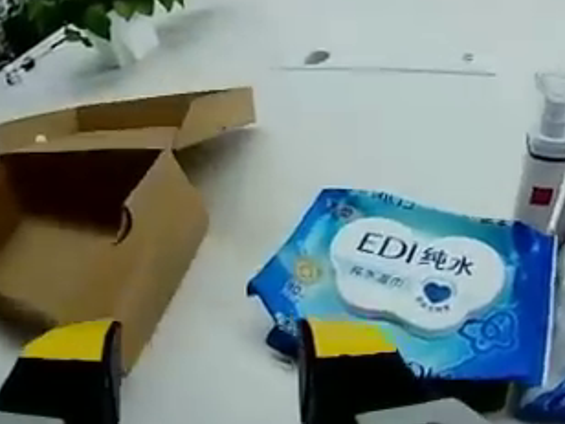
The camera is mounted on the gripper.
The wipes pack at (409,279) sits 20.9cm from the camera.
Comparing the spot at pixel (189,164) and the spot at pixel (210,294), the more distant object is the spot at pixel (189,164).
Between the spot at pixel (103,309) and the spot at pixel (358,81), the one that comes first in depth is the spot at pixel (103,309).
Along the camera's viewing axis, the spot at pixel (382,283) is 21.1cm out.
